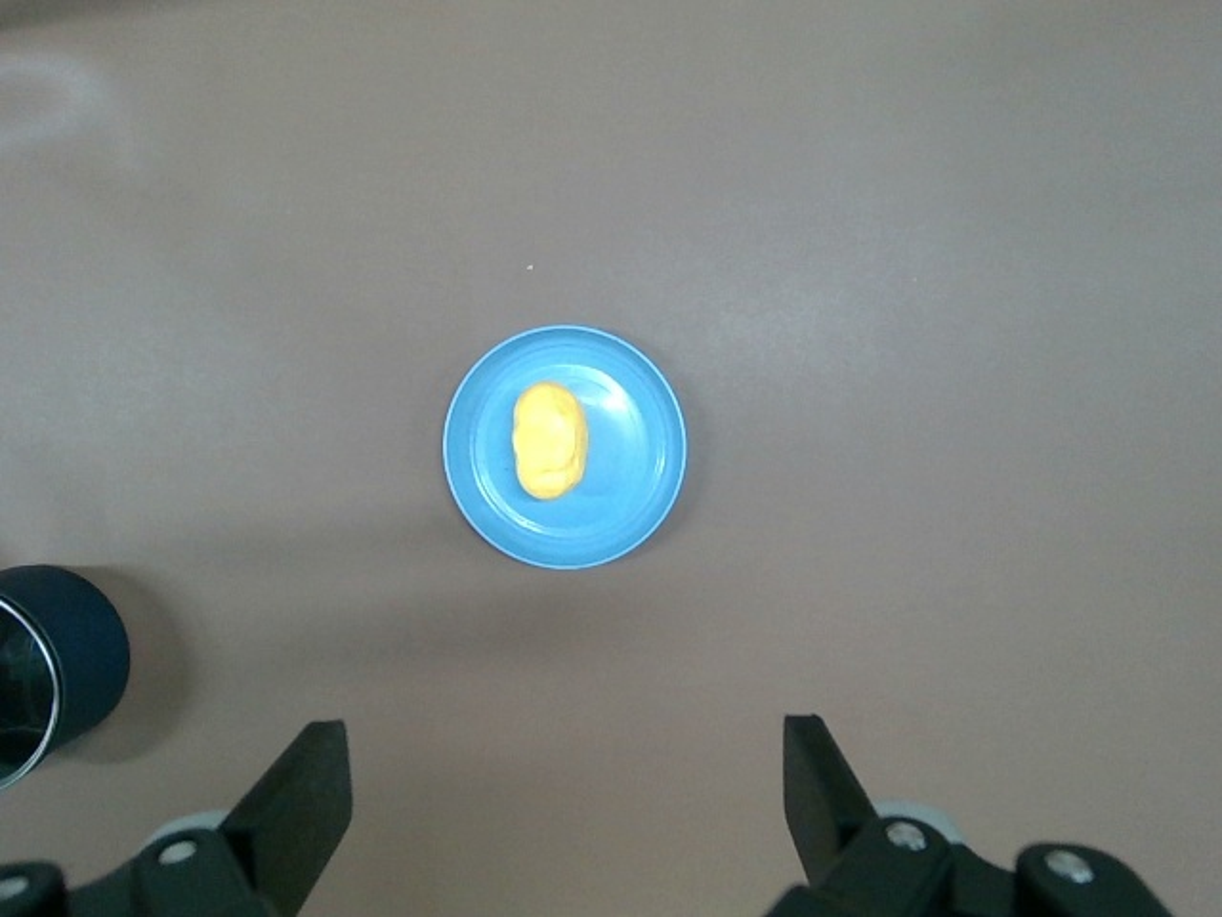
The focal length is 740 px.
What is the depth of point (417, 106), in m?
0.61
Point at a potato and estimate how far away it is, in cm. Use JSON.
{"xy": [552, 442], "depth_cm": 56.2}
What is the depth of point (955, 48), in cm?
58.6
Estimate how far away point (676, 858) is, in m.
0.65
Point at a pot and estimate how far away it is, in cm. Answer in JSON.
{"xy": [67, 660], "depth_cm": 57.0}
